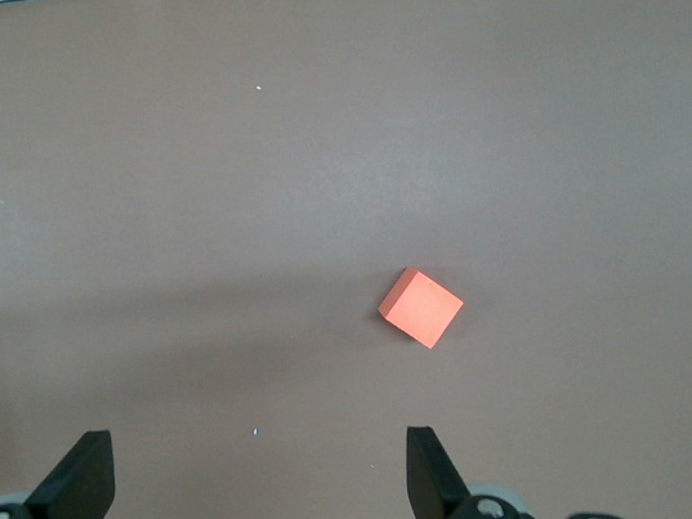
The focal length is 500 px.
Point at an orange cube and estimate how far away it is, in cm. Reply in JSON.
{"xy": [416, 305], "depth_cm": 52.5}
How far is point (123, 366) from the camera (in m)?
0.600
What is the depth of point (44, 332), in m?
0.602
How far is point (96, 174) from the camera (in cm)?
59.0
